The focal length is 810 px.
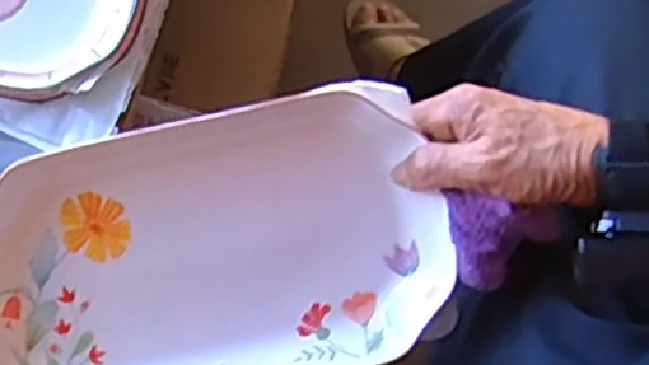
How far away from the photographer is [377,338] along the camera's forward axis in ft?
1.712

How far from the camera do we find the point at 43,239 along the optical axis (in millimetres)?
485

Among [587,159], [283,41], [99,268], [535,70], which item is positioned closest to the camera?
[587,159]

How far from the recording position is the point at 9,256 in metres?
0.478

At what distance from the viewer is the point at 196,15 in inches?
34.30

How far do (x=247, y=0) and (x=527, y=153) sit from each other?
1.651ft

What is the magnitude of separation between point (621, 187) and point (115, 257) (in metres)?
0.291

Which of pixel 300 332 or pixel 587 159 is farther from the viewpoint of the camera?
pixel 300 332

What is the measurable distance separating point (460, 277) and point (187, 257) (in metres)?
0.167

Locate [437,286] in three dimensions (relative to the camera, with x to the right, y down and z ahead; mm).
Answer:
(67, 64, 519)

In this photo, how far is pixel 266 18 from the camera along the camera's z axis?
882mm

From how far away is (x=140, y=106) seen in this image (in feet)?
2.614

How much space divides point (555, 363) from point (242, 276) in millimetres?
190

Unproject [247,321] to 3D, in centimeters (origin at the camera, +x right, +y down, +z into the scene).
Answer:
(-5.1, 9.0, 52.7)

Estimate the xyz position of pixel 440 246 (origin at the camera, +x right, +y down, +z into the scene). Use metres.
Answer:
(0.070, 0.039, 0.520)

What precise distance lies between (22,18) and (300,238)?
10.46 inches

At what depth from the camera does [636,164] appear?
443 millimetres

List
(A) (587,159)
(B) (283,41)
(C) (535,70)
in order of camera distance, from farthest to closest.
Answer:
(B) (283,41) > (C) (535,70) > (A) (587,159)

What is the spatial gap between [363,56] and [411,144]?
1.852 feet

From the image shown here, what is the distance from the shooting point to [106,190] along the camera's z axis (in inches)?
19.08

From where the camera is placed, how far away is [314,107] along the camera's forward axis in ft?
1.593

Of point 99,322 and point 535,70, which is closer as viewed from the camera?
point 99,322

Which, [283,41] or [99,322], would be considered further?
[283,41]
